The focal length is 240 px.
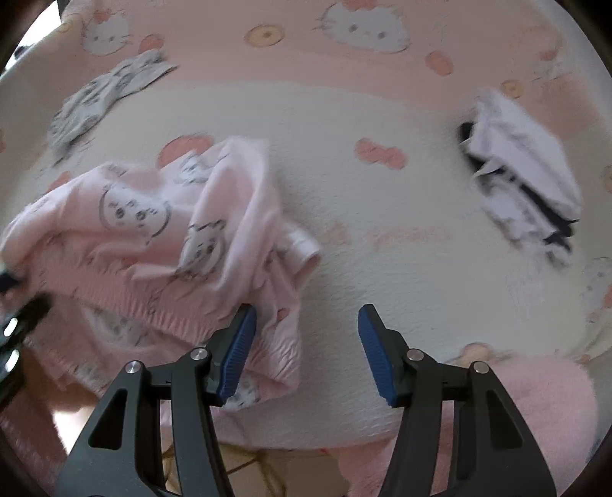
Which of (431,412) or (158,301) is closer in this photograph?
(431,412)

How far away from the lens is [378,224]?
18.8 cm

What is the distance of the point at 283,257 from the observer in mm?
111

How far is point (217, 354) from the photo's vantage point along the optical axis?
6.9 centimetres

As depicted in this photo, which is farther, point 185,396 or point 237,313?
point 237,313

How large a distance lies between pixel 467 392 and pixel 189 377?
0.088 m

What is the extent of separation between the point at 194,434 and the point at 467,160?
350 millimetres

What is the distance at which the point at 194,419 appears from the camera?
0.141 ft

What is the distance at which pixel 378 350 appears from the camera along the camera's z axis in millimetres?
82

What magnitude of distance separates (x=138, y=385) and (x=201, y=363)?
0.078ft

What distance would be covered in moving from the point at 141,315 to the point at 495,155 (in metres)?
0.332

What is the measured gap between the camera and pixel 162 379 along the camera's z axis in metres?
0.058

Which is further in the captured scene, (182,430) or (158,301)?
(158,301)

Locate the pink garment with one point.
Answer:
[153,237]

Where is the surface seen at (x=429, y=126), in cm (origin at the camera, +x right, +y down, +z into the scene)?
(16.4, -16.7, 24.6)

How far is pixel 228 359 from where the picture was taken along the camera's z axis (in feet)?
0.223

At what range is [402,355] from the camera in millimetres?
71

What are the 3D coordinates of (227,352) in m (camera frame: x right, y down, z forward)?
(-0.026, 0.033, 0.071)
